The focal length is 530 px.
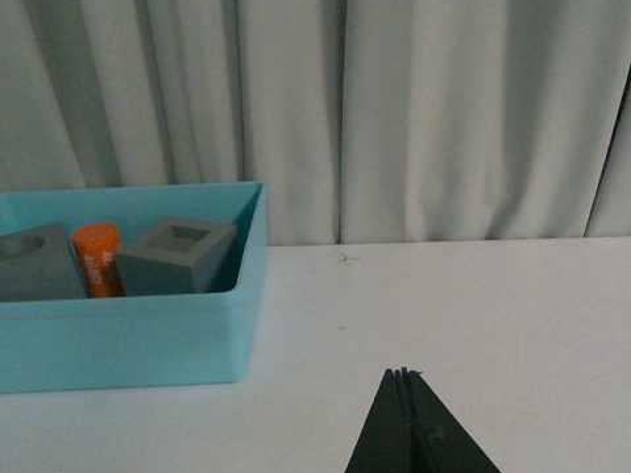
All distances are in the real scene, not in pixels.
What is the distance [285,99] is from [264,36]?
0.232ft

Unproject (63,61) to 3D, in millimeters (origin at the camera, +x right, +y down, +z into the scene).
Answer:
(-278, -194, 600)

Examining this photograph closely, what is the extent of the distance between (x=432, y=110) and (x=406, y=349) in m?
0.276

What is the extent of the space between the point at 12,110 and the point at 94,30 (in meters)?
0.145

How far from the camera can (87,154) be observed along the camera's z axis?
0.650m

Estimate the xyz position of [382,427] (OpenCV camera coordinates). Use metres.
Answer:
(0.010, 0.029, 0.079)

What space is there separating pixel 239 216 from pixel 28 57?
0.279m

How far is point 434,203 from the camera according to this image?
668 millimetres

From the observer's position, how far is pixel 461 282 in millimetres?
599

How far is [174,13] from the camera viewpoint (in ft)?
1.792

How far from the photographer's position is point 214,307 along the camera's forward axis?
1.382 ft

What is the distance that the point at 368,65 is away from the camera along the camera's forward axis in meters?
0.561

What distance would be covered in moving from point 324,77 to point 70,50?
0.279 m

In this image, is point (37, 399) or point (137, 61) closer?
point (37, 399)

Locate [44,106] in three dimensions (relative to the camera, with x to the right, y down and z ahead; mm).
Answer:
(-304, -146, 607)

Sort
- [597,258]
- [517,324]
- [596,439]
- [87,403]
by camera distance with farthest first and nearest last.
[597,258] > [517,324] > [87,403] > [596,439]

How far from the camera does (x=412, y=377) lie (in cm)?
9.3

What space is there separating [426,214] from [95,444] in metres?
0.455

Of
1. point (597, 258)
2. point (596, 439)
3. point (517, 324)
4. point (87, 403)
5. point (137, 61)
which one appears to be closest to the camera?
point (596, 439)

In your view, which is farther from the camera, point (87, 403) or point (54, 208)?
point (54, 208)

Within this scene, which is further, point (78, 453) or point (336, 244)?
point (336, 244)

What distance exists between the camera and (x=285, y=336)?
52.8 cm

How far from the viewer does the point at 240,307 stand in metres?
0.431
